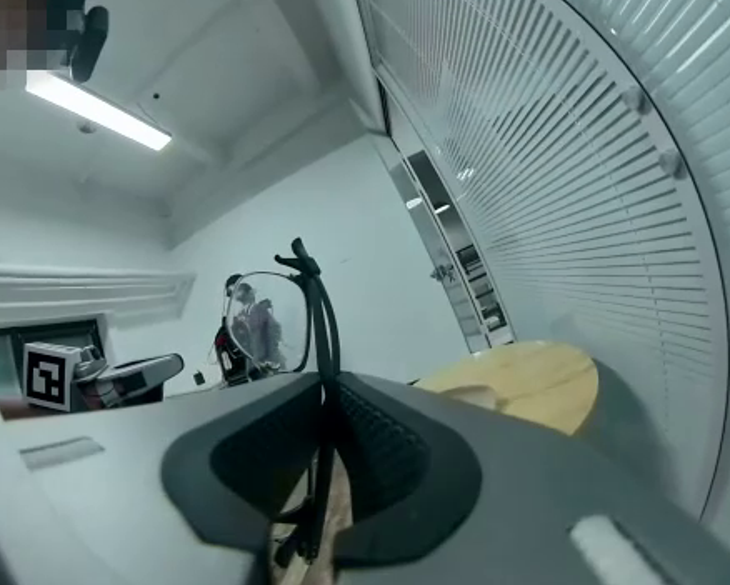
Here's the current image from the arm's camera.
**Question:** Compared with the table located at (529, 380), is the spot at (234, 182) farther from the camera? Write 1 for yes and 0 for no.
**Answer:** 1

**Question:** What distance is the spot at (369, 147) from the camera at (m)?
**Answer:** Roughly 2.211 m.

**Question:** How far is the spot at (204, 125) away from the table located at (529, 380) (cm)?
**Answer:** Roughly 329.6 cm.

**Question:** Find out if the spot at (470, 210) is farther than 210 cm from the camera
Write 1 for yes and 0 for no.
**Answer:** 0

